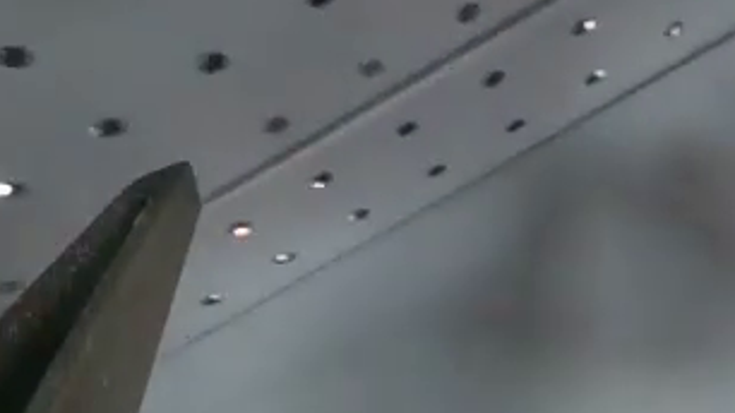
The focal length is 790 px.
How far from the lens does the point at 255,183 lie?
18.5cm

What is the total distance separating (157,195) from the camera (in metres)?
0.12

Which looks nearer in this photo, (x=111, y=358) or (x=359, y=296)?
(x=111, y=358)

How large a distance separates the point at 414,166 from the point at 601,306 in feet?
0.19

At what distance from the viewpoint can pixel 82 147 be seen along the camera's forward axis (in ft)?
0.52

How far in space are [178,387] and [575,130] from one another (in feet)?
0.42

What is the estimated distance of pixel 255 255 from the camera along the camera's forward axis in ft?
0.67

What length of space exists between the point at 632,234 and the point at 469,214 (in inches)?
1.71

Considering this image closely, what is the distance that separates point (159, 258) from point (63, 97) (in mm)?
46

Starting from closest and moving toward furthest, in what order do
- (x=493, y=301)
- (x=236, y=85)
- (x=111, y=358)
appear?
(x=111, y=358) < (x=236, y=85) < (x=493, y=301)

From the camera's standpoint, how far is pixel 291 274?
0.714 ft

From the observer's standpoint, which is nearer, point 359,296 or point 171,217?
point 171,217

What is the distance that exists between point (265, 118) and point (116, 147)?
0.099 feet

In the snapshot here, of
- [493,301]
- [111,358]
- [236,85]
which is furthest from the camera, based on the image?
[493,301]

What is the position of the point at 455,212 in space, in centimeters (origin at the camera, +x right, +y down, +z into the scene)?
(2.4, 0.2, 21.4)

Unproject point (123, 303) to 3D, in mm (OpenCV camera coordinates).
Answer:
(-31, 13, 103)

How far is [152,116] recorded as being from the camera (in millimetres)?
157

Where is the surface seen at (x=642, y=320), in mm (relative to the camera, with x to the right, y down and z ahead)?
(68, 28, 189)

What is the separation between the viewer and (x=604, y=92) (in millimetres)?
206

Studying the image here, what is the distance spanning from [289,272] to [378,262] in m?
0.02

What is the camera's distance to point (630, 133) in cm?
20.7

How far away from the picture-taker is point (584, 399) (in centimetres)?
18.7

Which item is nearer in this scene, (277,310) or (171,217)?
(171,217)
